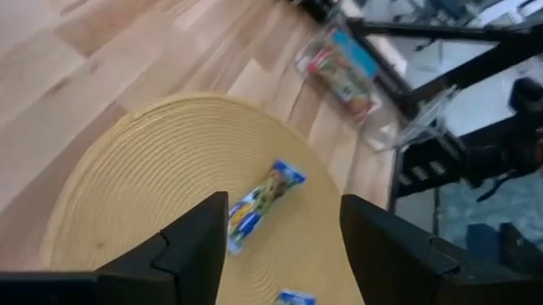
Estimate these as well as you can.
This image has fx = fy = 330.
Which is nearer to the camera, would you say: the point at (x=317, y=186) or the point at (x=244, y=288)?
[A] the point at (x=317, y=186) [B] the point at (x=244, y=288)

[B] the point at (x=244, y=288)

Identify the one closer to the camera: the point at (x=27, y=25) or the point at (x=36, y=212).
[A] the point at (x=27, y=25) [B] the point at (x=36, y=212)

[B] the point at (x=36, y=212)

Okay, how far behind the point at (x=233, y=262) does the point at (x=539, y=205) sit?
[A] 965.5 cm [B] 158.2 cm [C] 289.1 cm [D] 528.4 cm

[B] 158.2 cm

how far is the point at (x=27, y=25) from the point at (x=244, y=288) in real life
[A] 32.4 cm [B] 67.4 cm

[A] 32.4 cm

How far would I have to move to get from the point at (x=36, y=212) to the point at (x=233, y=262) in a straight line?
[A] 10.8 cm [B] 50.1 cm [C] 18.0 cm [D] 30.0 cm

[C] 18.0 cm

How far apart are the point at (x=539, y=205) and the point at (x=187, y=162) in real space, point to point?
[A] 229.4 cm [B] 108.0 cm [C] 487.1 cm

[A] 229.4 cm

Let me know the depth of the point at (x=187, y=162).
[A] 17.8 cm [B] 33.9 cm

[B] 33.9 cm

